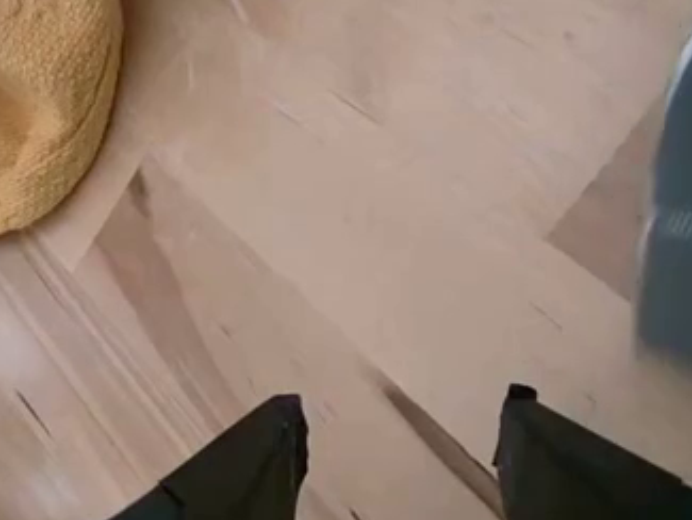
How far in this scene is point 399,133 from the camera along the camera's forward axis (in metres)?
0.160

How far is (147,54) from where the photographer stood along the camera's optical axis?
198 millimetres

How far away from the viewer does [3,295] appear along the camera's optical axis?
0.217 m

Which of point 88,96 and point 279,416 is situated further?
point 88,96

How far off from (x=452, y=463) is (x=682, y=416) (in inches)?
1.80

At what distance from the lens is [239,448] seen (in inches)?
3.14

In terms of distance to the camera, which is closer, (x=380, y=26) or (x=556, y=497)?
(x=556, y=497)

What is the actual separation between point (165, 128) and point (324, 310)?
0.072 metres

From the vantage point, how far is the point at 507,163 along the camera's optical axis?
0.147m

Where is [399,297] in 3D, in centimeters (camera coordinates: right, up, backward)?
(1.2, -0.9, -15.5)

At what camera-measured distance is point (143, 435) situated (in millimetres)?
184

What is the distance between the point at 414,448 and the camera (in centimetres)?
14.8

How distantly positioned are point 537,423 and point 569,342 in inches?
2.09

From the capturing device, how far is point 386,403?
153 mm

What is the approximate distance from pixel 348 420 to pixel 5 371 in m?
0.121

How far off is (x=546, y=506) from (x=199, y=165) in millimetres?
133

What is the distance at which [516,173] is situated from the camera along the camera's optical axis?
0.146 m

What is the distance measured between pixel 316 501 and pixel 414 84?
3.87 inches

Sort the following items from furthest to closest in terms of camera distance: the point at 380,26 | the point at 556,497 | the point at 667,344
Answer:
1. the point at 380,26
2. the point at 667,344
3. the point at 556,497

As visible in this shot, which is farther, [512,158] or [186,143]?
[186,143]

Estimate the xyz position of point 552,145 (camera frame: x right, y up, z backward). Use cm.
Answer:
(4.2, 2.3, -14.3)

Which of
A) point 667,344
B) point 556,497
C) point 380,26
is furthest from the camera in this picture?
point 380,26

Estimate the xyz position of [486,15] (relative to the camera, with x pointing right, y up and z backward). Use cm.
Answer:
(3.0, 5.2, -15.3)
